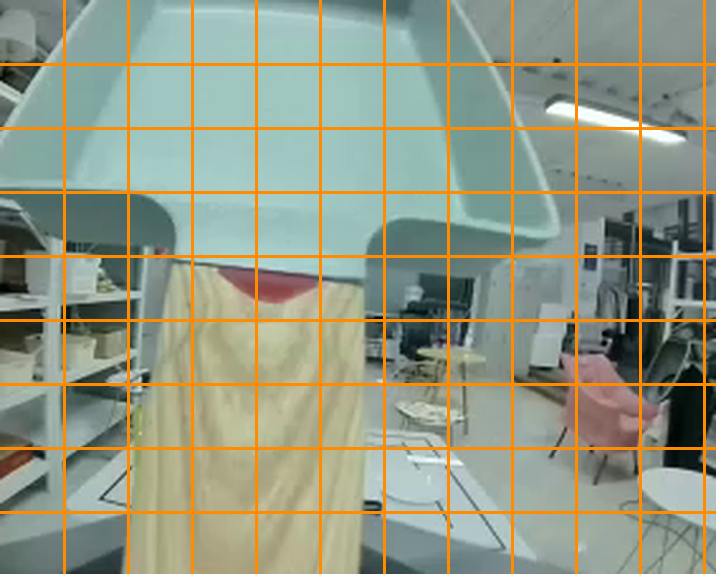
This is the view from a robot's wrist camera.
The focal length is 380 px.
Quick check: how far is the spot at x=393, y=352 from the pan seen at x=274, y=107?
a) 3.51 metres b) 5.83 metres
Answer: b
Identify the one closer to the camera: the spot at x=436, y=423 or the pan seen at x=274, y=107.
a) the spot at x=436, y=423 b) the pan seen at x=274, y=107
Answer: b
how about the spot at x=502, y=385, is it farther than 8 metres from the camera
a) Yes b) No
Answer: b
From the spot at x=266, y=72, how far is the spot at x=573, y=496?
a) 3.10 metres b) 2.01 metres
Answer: a
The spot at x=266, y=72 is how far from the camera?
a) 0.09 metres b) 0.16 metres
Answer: b
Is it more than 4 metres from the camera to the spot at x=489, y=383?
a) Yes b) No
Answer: a
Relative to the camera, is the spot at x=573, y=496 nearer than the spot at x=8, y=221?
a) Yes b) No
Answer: b
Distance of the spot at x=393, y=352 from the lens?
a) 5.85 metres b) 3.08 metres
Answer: a
